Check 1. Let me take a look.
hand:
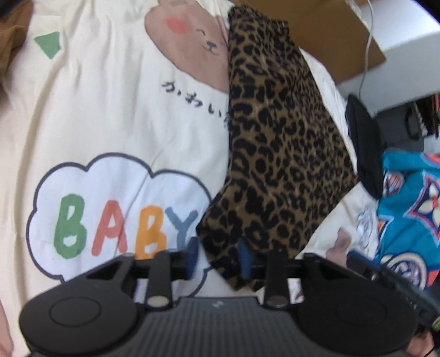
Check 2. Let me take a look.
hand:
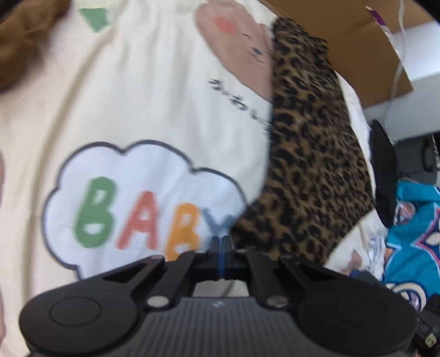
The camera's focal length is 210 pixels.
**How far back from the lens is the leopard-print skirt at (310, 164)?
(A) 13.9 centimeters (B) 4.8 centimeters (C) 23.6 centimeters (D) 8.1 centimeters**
C

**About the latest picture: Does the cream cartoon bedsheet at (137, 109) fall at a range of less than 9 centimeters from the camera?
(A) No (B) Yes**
A

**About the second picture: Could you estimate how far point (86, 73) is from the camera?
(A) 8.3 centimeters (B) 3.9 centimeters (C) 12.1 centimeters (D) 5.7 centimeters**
C

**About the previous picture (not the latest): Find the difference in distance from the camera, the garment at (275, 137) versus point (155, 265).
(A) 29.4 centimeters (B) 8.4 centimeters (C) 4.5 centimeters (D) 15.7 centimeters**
D

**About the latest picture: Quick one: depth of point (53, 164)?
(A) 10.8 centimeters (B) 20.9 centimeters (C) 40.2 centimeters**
A

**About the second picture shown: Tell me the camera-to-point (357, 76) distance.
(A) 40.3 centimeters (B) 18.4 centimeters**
A

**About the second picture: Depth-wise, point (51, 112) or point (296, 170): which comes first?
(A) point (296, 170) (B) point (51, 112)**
B

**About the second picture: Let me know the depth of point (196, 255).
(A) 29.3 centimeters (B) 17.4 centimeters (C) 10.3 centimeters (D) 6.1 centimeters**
C

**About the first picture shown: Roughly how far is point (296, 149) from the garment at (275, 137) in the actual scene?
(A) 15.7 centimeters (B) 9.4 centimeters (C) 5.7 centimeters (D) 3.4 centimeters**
C

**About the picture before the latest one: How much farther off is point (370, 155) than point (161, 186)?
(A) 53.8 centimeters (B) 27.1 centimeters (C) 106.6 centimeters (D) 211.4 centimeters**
B

